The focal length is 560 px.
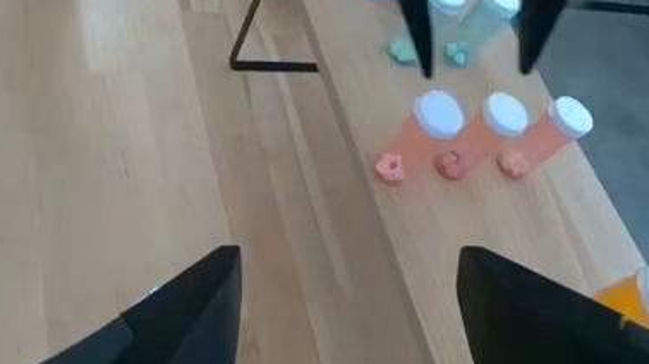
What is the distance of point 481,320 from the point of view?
3.78 inches

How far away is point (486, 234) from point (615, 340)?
0.943 ft

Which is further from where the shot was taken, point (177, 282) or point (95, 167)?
point (95, 167)

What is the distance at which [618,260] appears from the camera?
0.385 m

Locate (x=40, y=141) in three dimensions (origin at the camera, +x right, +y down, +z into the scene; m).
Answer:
(-0.225, -0.032, 0.422)

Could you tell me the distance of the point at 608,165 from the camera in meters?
2.261

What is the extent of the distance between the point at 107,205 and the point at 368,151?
21.0cm

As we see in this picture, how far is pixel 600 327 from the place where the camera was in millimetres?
74

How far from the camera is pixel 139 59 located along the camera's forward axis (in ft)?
1.649

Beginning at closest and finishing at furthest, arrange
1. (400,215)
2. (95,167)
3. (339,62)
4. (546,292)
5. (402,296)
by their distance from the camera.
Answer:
1. (546,292)
2. (402,296)
3. (400,215)
4. (339,62)
5. (95,167)

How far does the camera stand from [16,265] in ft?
1.209

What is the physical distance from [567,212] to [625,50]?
9.278 ft

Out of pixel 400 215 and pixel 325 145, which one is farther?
pixel 325 145

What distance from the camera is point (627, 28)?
2930 millimetres

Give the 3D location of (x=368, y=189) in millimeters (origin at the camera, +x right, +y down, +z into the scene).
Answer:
(26, 5, 336)

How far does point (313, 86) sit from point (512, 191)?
257 mm

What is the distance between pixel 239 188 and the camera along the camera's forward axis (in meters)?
0.473

